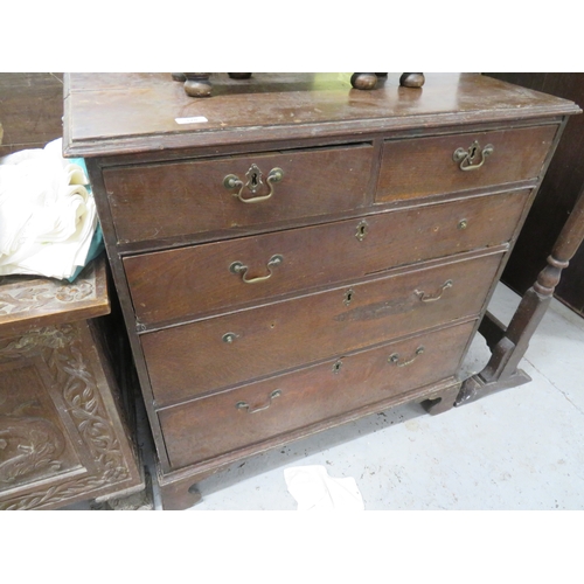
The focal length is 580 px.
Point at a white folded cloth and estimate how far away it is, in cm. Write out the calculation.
Position in the image: (321, 489)
Opposite edges: (284, 478), (362, 502)
Size in pixels = √((362 − 284)² + (502 − 478)²) = 82 px
True size ≈ 21.1 cm
Depth = focal length × true size / size in pixels = 580 × 21.1 / 82 = 149.2 cm
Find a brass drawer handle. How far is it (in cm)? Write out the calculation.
Position in the image: (254, 183)
Opposite edges: (226, 187), (283, 176)
Size in pixels = √((283 − 226)² + (187 − 176)²) = 58 px
True size ≈ 10.0 cm
Depth = focal length × true size / size in pixels = 580 × 10.0 / 58 = 100.0 cm
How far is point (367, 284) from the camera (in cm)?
125.0
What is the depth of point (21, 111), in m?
1.409
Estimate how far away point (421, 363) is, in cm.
154.0
